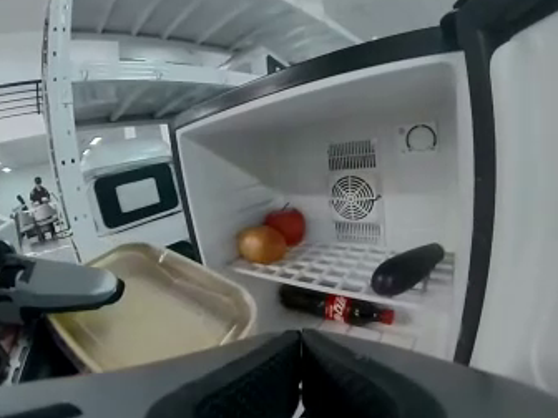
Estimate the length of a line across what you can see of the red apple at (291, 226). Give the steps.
Physical size ≈ 7.5 cm
Edges: (274, 210), (303, 238)
Size in pixels = √((303 - 274)² + (238 - 210)²) = 40 px
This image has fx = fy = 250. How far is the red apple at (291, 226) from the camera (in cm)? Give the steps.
Depth = focal length × physical size / size in pixels = 250 × 7.5 / 40 = 46.9 cm
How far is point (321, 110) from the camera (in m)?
0.31
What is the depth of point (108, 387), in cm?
5.0
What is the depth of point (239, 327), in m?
0.17
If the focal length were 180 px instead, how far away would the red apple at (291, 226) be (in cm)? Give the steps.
Depth = focal length × physical size / size in pixels = 180 × 7.5 / 40 = 33.8 cm
